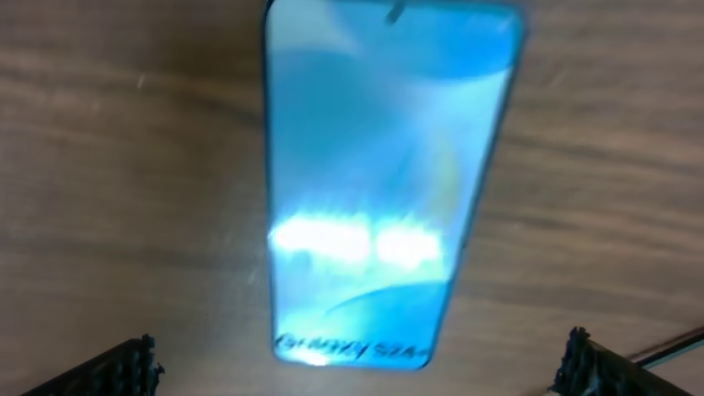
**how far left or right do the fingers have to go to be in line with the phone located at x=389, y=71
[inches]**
0.5 inches right.

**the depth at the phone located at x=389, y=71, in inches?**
4.7 inches.

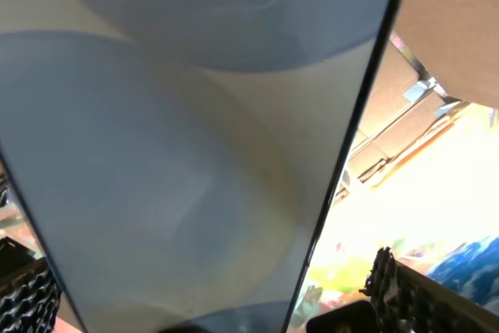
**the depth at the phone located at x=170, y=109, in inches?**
2.4 inches.

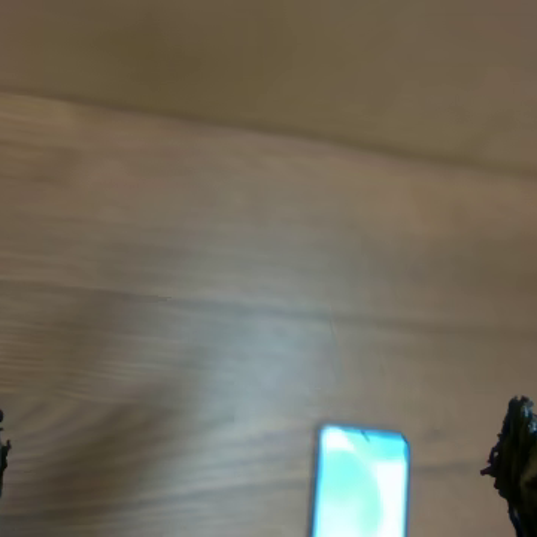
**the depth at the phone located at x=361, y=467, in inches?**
15.2 inches.

